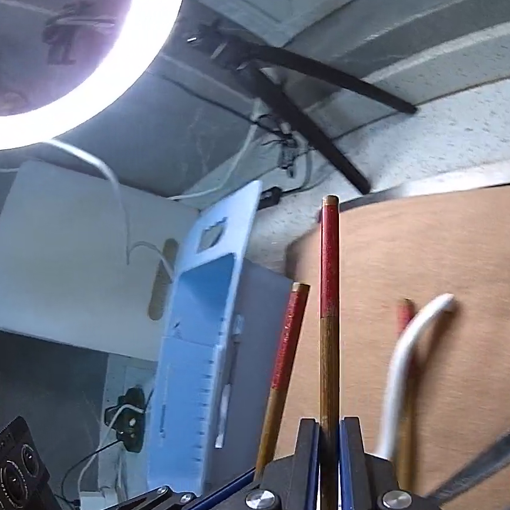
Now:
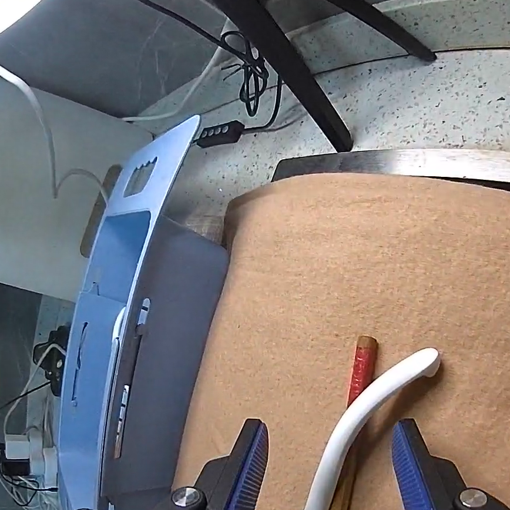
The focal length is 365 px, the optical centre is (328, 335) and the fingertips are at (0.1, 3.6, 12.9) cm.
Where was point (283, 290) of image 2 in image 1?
[343, 289]
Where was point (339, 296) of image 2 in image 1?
[382, 281]
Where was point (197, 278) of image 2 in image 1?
[271, 299]
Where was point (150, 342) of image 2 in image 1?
[245, 347]
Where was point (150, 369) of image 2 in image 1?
[248, 367]
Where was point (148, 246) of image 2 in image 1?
[237, 275]
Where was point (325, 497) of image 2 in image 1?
[394, 420]
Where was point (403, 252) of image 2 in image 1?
[417, 242]
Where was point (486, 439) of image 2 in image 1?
[495, 340]
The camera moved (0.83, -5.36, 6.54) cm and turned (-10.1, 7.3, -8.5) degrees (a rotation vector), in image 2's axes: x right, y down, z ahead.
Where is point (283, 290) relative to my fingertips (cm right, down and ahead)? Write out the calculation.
Match in image 1: (343, 289)
Lens distortion: small
With the camera's turn undone = (343, 289) rotated by (10.1, -7.3, 8.5) degrees = (308, 221)
Parallax in y = 221 - 290 = -69 px
Pixels from centre = 221 - 335 = -114 px
Depth = (focal length * move down - pixels from centre * move ahead) / parallax = (365 * (-5.36) - (-114) * 6.54) / (-69) = (-1956.4 - (-745.56)) / (-69) = -1210.84 / (-69) = 17.5 cm
Right of the camera = (x - centre x) * depth / focal length = (283 - 328) * 17.5 / 365 = -2.2 cm
Down from the camera = (y - centre y) * depth / focal length = (290 - 335) * 17.5 / 365 = -2.2 cm
From the fingertips = (right, down, depth) - fingertips = (-2.2, -2.2, 17.5) - (0.1, 3.6, 12.9) = (-2.3, -5.8, 4.6) cm
If I closed now, would that point be between the fingertips? no
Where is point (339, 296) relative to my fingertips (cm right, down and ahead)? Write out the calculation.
Match in image 1: (382, 281)
Lens distortion: small
With the camera's turn undone = (382, 281) rotated by (10.1, -7.3, 8.5) degrees = (349, 220)
Parallax in y = 220 - 296 = -76 px
Pixels from centre = 220 - 335 = -115 px
Depth = (focal length * move down - pixels from centre * move ahead) / parallax = (365 * (-5.36) - (-115) * 6.54) / (-76) = (-1956.4 - (-752.1)) / (-76) = -1204.3 / (-76) = 15.8 cm
Right of the camera = (x - centre x) * depth / focal length = (339 - 328) * 15.8 / 365 = 0.5 cm
Down from the camera = (y - centre y) * depth / focal length = (296 - 335) * 15.8 / 365 = -1.7 cm
From the fingertips = (right, down, depth) - fingertips = (0.5, -1.7, 15.8) - (0.1, 3.6, 12.9) = (0.4, -5.3, 2.9) cm
If I closed now, would that point be between the fingertips? no
